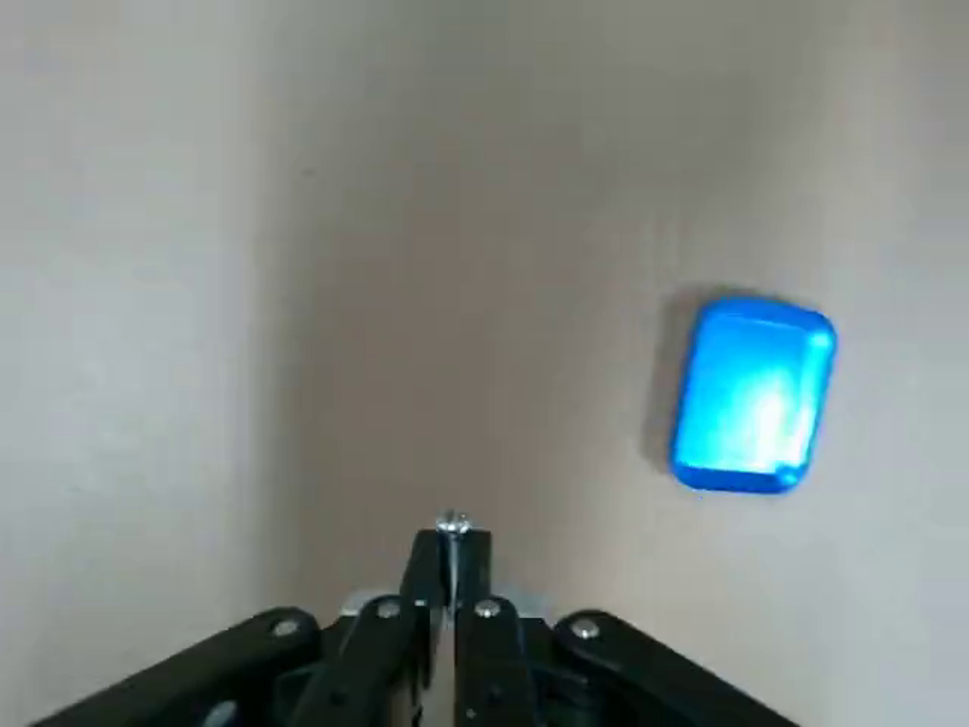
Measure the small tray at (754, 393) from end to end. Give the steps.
Physical size ≈ 11.0 cm
Endpoints: (732, 490), (772, 299)
Apparent size = √((772 - 732)² + (490 - 299)²) = 195 px
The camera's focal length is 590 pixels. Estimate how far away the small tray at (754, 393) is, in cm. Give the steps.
Depth = focal length × physical size / apparent size = 590 × 11.0 / 195 = 33.3 cm
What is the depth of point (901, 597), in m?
0.39
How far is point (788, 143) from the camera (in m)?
0.32
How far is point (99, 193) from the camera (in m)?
0.26
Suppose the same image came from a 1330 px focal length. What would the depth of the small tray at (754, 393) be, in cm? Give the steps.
Depth = focal length × physical size / apparent size = 1330 × 11.0 / 195 = 75.0 cm
